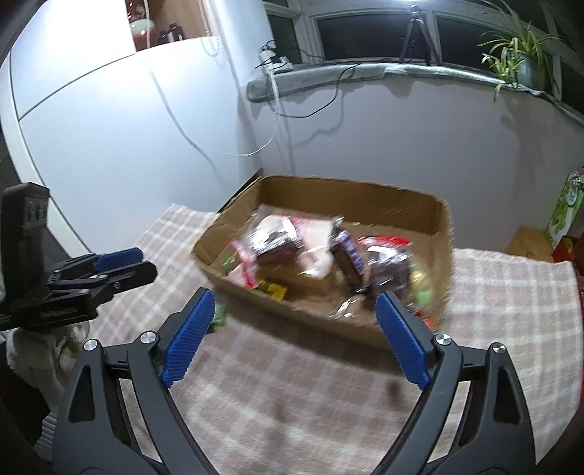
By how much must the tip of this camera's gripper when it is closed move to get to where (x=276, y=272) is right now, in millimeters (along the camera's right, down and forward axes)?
(-19, 7, 105)

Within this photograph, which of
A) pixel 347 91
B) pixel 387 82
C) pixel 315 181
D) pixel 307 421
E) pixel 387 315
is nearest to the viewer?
pixel 387 315

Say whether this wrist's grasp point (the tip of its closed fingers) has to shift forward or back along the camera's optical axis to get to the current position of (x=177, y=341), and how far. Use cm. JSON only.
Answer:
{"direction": "back", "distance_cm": 6.1}

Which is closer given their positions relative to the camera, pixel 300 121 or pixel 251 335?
pixel 251 335

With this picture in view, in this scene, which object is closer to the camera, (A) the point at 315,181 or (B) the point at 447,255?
(B) the point at 447,255

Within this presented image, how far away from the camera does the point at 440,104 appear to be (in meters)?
0.41

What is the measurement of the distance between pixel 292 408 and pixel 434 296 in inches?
6.38

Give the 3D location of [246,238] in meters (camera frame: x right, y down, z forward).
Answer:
(-0.054, 0.008, 0.255)

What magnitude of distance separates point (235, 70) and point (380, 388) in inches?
32.49

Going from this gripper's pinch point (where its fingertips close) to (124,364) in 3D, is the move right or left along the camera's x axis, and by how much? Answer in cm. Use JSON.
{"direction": "left", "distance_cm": 6.1}

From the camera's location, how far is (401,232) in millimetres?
265

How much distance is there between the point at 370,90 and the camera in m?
0.48

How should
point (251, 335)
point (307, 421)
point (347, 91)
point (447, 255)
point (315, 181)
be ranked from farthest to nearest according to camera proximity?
point (347, 91) > point (315, 181) > point (251, 335) > point (447, 255) > point (307, 421)

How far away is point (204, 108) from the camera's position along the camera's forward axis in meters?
0.53

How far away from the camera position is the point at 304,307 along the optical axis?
0.744 feet

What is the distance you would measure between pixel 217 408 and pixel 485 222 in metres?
0.82

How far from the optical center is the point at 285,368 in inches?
7.30

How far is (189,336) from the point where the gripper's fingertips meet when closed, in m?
0.07

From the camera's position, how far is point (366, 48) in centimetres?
91.6

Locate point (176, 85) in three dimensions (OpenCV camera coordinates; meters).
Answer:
(-0.298, -0.371, 0.429)

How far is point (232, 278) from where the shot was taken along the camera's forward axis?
0.23 m

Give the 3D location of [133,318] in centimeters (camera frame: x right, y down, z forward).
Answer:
(-23.9, 13.0, 25.5)

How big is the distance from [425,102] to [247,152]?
22.97 inches

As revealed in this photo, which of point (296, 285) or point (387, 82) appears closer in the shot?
point (296, 285)

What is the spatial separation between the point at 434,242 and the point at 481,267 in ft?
0.25

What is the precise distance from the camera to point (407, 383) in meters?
0.15

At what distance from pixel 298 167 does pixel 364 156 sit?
23.7 centimetres
